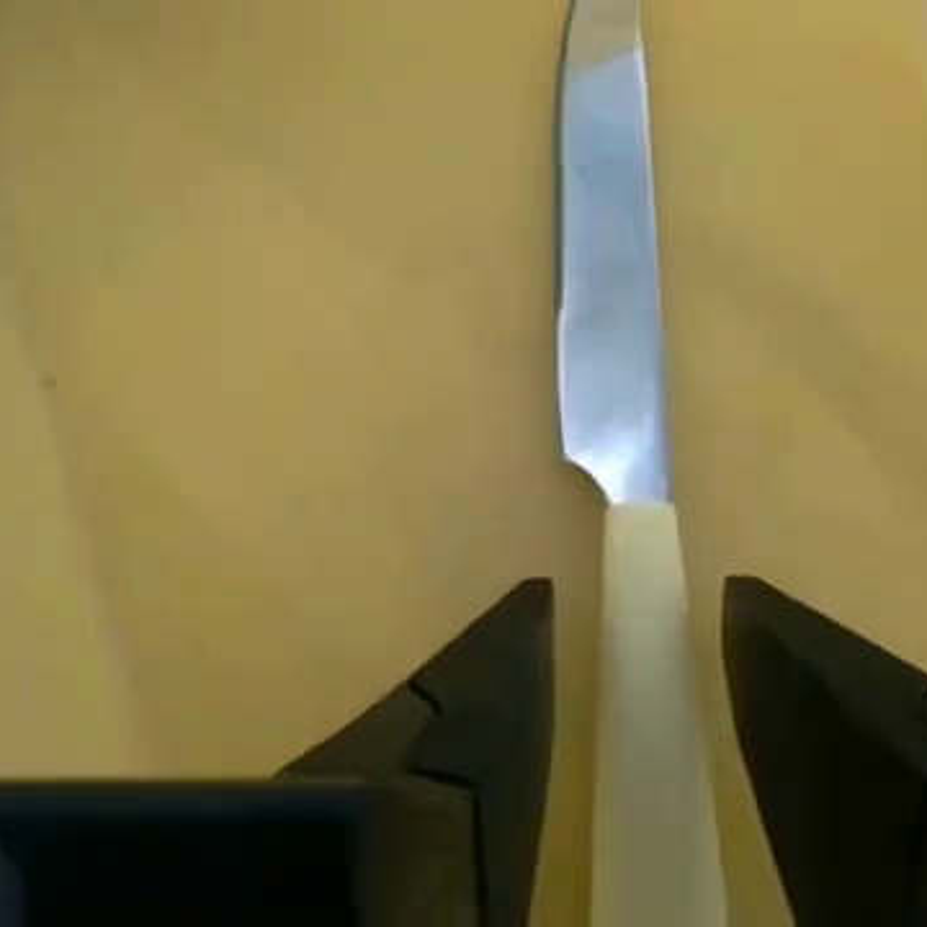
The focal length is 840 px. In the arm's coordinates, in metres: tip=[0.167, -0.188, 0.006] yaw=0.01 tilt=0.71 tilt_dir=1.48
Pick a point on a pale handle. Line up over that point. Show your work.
Pale handle: pixel (657, 863)
Spot straight below the gripper: (621, 624)
Gap right in the image ≈ 0.005 m
Gap up in the image ≈ -0.032 m
Image right, in the arm's axes = (cos(yaw), sin(yaw)) = (cos(0.01), sin(0.01)) = (1.000, 0.010)
Image up, in the arm's axes = (-sin(yaw), cos(yaw)) = (-0.010, 1.000)
Move = gap right * image right + gap up * image up = 0.005 * (1.000, 0.010) + (-0.032) * (-0.010, 1.000) = (0.005, -0.032) m
New position = tip + move = (0.167, -0.188) + (0.005, -0.032) = (0.172, -0.220) m
Length of the move = sqrt(0.005^2 + (-0.032)^2) = 0.032 m
Lined up before moving (within 0.02 m)? 0.032 >= 0.02, so no
